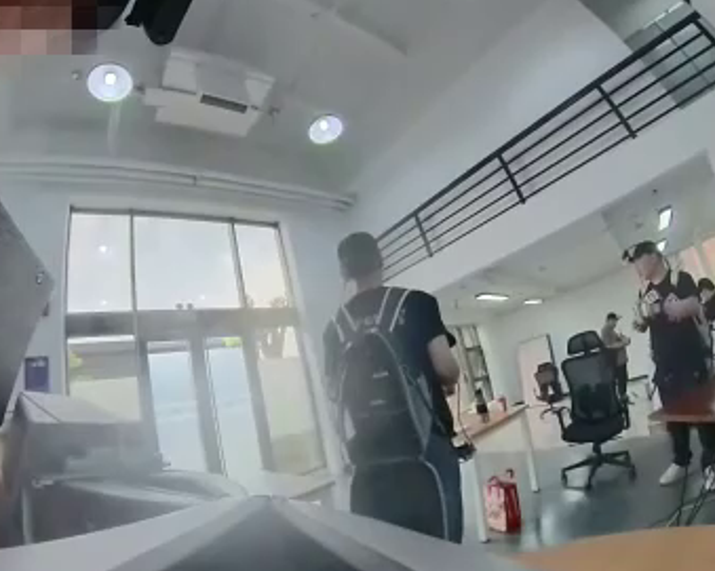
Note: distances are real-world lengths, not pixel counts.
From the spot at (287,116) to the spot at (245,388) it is 19.0 ft.
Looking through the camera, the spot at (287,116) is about 21.4 ft away.
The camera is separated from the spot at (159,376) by 14.6 ft.
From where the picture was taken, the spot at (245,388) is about 17.8 ft away.
